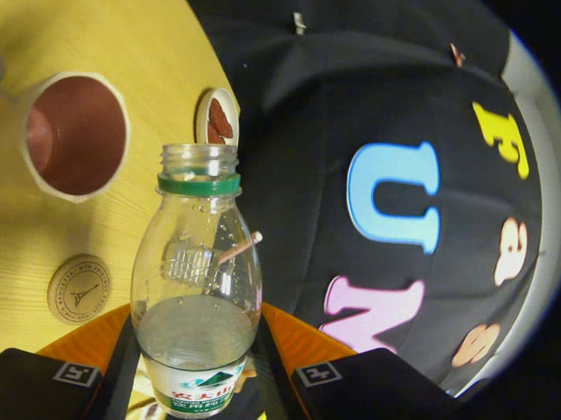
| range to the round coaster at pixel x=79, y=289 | 22 cm. |
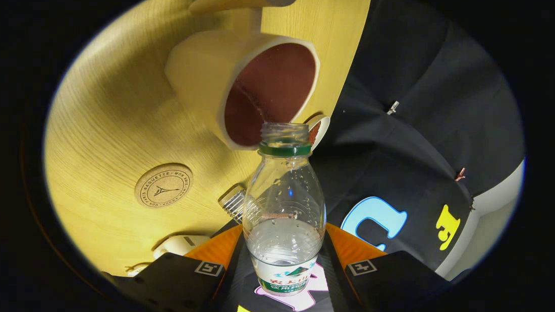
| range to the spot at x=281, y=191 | 9 cm. |
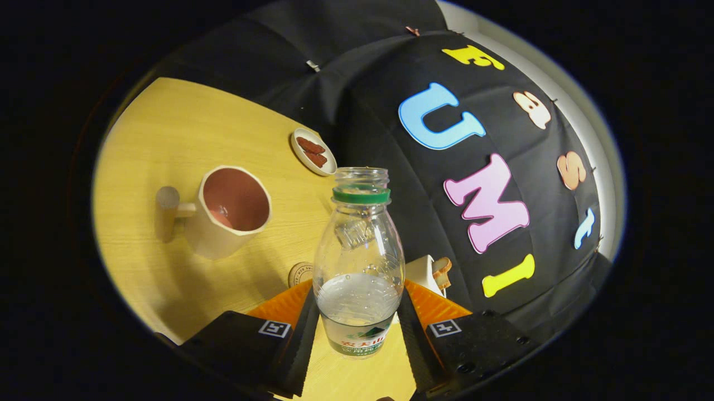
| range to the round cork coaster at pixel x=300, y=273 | 28 cm. |
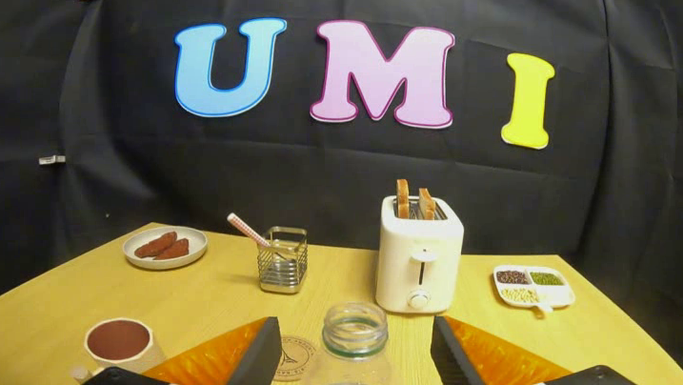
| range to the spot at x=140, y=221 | 84 cm. |
